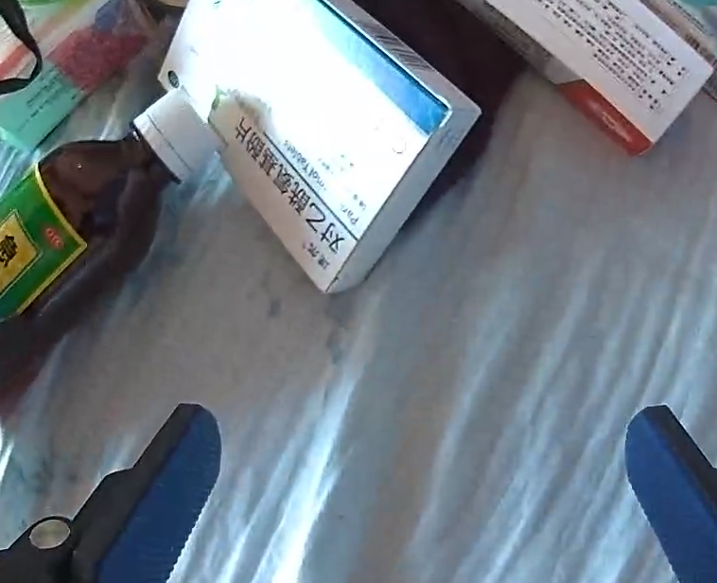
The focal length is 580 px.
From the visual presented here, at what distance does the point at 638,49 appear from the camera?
176 mm

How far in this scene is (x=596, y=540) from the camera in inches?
6.46

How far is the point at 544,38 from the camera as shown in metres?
0.181

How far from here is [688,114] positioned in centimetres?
19.7

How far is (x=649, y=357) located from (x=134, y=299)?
18.8cm

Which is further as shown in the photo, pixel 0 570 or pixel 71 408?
pixel 71 408

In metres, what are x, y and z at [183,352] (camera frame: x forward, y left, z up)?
(0.205, 0.064, -0.022)

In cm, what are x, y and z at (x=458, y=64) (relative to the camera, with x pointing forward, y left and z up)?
(20.2, -3.6, 8.3)

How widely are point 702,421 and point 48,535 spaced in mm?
187

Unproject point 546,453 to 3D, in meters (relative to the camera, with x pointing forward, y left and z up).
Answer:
(0.175, -0.059, -0.053)

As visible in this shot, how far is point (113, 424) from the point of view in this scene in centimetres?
20.1

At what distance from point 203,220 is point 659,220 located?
17.1cm

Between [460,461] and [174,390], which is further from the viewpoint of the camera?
[174,390]

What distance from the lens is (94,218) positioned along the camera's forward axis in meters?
0.180

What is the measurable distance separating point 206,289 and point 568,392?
132 millimetres

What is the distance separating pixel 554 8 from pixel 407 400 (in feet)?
0.476

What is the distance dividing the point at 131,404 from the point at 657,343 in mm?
188

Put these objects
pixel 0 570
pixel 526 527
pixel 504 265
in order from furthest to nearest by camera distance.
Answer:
pixel 504 265
pixel 526 527
pixel 0 570

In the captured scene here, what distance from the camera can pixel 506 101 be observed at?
0.691ft

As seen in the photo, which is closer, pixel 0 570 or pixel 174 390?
pixel 0 570

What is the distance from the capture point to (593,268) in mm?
189

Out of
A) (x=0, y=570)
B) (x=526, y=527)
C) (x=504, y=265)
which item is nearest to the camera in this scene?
(x=0, y=570)

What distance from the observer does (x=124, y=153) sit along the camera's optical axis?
0.602 ft
